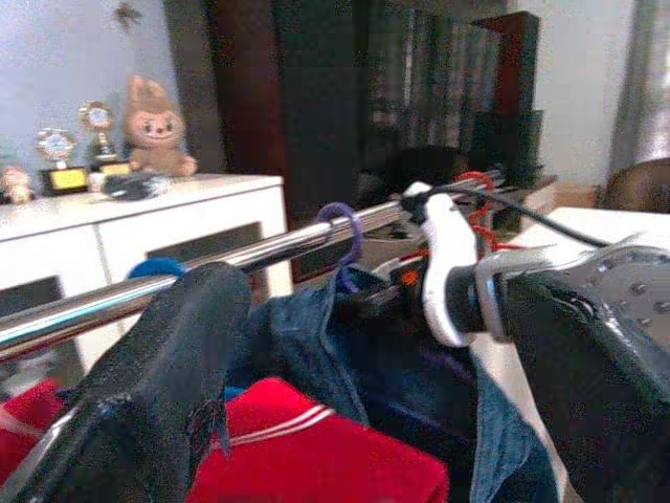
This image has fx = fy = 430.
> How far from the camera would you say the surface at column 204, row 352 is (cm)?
Its depth is about 7.4 cm.
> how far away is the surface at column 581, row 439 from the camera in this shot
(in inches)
The surface at column 581, row 439 sits about 2.8 in away.
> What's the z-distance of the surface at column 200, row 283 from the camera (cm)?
Roughly 8.1 cm from the viewpoint.
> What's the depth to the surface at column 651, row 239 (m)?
0.198 m or so.
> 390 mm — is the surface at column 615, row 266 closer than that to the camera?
yes
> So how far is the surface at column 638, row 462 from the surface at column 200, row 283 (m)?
Approximately 0.076 m.
